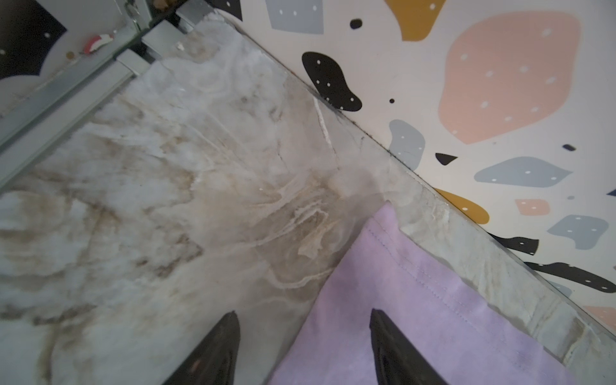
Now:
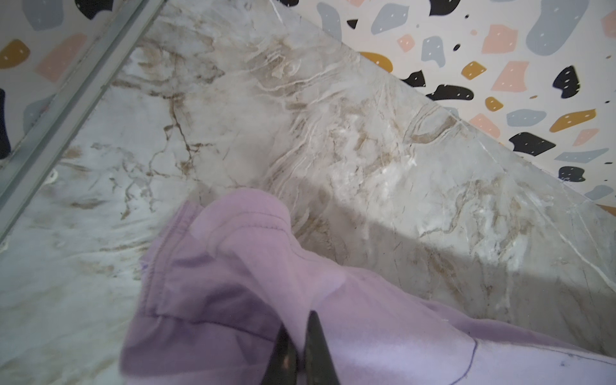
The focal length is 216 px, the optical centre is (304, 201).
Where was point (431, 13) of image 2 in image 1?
[611, 193]
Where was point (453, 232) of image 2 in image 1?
out of view
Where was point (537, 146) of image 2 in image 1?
out of view
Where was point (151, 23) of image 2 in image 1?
[65, 138]
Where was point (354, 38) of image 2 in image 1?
[436, 173]
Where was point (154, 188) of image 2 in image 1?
out of view
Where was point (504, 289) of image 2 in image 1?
out of view
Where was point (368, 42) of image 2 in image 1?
[460, 184]
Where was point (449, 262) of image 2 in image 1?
out of view
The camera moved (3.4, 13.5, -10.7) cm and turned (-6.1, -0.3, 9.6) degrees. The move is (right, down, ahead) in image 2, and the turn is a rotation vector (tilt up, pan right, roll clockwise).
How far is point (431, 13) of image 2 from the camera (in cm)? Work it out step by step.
In image 1: (611, 193)
Lens distortion: small, but non-square pixels can throw off triangulation
Depth by eye ≈ 22.1 cm
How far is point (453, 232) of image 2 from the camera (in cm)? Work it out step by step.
In image 1: out of view, so can't triangulate
Depth by eye ≈ 25.4 cm
